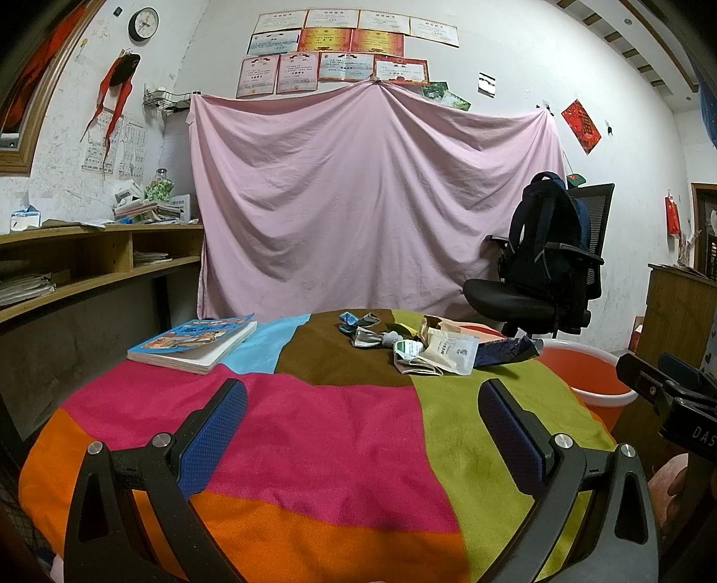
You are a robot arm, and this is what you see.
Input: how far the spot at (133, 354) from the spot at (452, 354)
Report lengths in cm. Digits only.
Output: 41.6
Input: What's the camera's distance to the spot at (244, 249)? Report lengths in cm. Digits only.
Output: 110.4
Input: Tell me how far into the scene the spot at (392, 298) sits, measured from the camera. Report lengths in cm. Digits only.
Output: 123.1
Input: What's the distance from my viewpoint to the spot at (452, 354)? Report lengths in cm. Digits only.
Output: 30.8
